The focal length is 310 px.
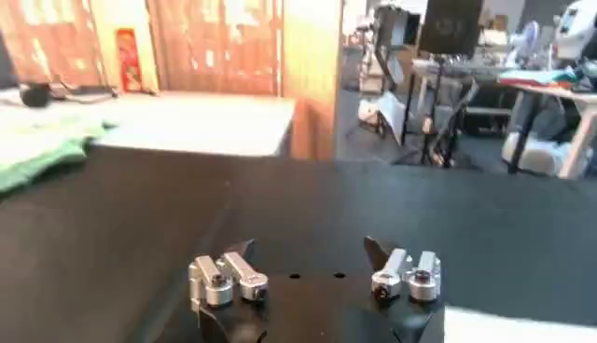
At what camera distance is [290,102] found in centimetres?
100.7

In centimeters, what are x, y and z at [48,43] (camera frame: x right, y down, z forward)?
(-105.3, -54.5, 129.8)

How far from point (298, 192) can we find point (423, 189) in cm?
18.5

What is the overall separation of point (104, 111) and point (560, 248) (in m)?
0.988

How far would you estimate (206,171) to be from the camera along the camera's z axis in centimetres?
48.9

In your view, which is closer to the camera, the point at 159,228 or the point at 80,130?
the point at 159,228

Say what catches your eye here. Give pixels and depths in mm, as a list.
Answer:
- shirt (522,327): 242 mm

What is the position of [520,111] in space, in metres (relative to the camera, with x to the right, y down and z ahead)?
(2.448, -0.658, 3.328)

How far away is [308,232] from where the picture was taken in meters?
0.351

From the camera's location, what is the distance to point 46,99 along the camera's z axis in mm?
857

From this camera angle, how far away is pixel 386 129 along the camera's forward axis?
3.544m

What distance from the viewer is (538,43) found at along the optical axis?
337.8cm

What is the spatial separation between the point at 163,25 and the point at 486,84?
1.898m

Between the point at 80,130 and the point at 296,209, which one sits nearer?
the point at 296,209

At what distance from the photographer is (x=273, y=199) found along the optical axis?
1.362ft

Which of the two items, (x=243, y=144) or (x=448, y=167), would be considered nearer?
(x=243, y=144)

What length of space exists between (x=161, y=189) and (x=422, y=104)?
3.549 m

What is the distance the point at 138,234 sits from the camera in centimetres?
33.8
